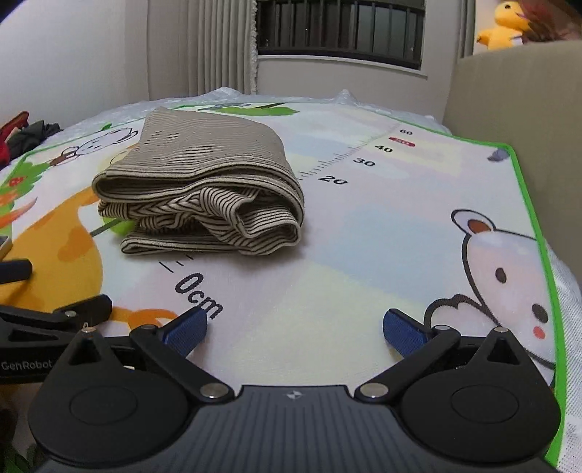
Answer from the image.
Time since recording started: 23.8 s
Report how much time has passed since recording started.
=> 23.8 s
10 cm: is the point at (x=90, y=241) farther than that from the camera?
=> yep
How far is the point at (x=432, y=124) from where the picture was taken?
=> about 77.6 cm
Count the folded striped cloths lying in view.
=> One
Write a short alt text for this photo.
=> A folded striped cloth lies on a cartoon-printed surface, with black gripper parts in the foreground.
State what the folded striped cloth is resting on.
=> The folded striped cloth is on a white mat with colourful cartoon prints and a green border.
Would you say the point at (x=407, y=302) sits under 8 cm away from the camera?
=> nope
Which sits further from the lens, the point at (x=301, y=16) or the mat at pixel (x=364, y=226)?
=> the point at (x=301, y=16)
